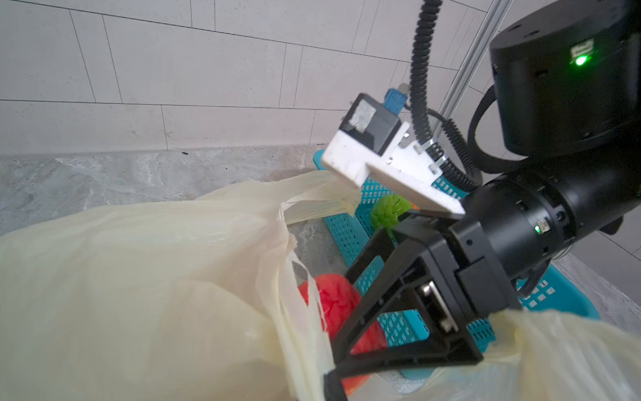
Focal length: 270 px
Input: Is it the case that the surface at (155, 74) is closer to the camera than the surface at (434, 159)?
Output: no
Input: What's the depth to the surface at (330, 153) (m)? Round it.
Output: approximately 0.16 m
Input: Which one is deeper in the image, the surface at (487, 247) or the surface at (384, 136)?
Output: the surface at (384, 136)
